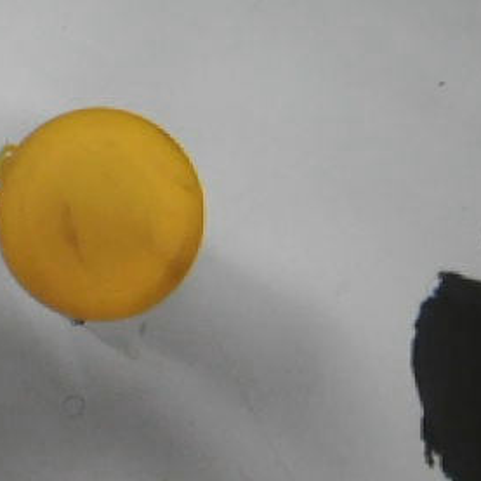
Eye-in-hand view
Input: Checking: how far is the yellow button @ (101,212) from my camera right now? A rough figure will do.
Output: About 0.15 metres
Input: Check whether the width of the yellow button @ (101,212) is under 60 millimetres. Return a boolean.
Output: True
